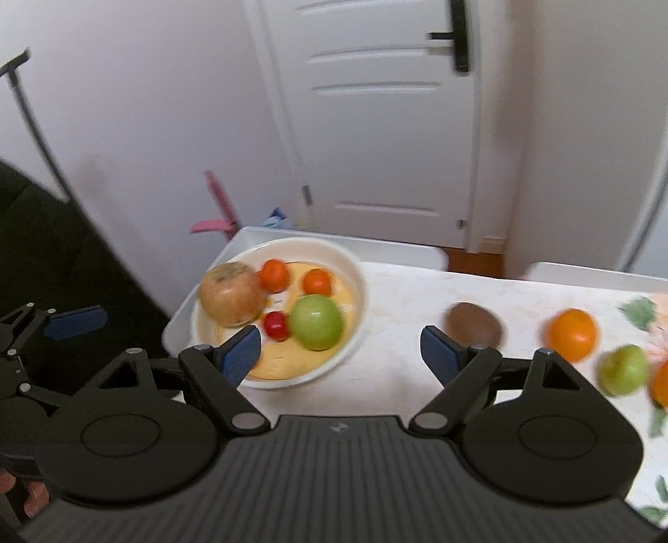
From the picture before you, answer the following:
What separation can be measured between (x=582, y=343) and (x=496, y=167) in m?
1.037

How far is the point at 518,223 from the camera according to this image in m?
1.075

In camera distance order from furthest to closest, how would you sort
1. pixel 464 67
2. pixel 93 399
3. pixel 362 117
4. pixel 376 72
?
pixel 362 117
pixel 376 72
pixel 464 67
pixel 93 399

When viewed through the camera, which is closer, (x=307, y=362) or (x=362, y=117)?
(x=307, y=362)

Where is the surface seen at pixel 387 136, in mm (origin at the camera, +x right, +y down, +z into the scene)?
(198, -473, 1153)

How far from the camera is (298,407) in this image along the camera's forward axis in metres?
0.268

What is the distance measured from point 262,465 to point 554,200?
865 millimetres

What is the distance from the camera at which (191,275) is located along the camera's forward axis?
3.051 feet

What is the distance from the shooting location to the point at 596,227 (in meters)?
0.410

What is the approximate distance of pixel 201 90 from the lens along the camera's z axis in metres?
0.827

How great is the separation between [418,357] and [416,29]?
1030 mm

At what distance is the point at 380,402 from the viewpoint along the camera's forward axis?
261 mm

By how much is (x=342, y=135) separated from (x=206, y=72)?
60.4cm

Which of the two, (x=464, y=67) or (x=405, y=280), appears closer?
(x=405, y=280)

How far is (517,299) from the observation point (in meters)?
0.311

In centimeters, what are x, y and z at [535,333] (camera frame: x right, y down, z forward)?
(21.1, 8.1, 27.6)

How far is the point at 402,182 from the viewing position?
1.282 metres

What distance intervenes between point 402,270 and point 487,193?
1.006 meters

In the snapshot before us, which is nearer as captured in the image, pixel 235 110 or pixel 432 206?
pixel 235 110

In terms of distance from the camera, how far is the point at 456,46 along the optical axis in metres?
0.801

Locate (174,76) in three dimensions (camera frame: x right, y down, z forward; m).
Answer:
(-0.476, -0.530, 0.711)

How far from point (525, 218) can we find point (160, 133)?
1.227 meters

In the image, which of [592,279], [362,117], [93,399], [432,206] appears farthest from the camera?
[432,206]
